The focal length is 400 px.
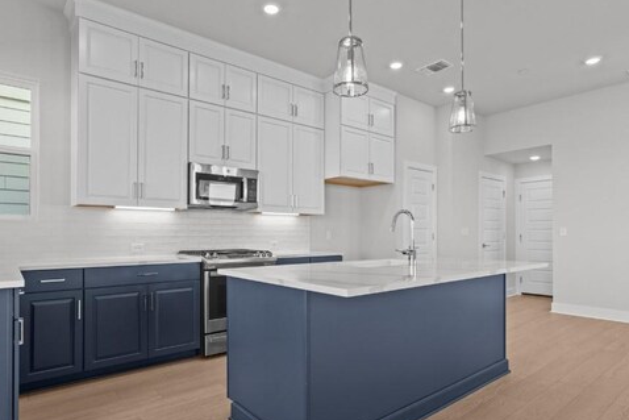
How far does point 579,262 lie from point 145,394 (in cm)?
557

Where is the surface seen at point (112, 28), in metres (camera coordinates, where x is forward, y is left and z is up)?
(3.48, 1.71, 1.53)

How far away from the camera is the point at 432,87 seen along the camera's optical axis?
214 inches

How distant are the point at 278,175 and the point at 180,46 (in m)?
1.58

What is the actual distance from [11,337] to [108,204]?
5.56 feet

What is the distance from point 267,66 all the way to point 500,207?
4784 millimetres

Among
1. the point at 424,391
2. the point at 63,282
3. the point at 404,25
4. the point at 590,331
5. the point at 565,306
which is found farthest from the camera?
the point at 565,306

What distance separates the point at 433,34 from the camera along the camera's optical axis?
3976mm

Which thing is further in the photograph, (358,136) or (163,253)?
(358,136)

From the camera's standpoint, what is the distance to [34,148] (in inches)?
132

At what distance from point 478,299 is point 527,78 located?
348cm

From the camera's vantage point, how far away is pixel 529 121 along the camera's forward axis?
6.07 m

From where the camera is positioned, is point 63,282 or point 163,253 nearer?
point 63,282

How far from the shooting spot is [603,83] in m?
5.21

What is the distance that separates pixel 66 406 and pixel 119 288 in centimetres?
90

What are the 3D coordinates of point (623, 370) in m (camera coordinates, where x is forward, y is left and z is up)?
(3.21, -2.54, -1.33)

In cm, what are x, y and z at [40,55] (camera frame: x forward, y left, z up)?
(342, 229, 127)

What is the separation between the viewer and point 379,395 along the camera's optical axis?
2.13m

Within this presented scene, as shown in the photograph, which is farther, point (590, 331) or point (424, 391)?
point (590, 331)

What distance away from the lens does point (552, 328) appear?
463 cm

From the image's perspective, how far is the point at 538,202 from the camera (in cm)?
712

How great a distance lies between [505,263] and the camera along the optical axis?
8.77 ft

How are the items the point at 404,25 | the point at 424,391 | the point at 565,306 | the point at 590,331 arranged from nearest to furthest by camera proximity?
1. the point at 424,391
2. the point at 404,25
3. the point at 590,331
4. the point at 565,306
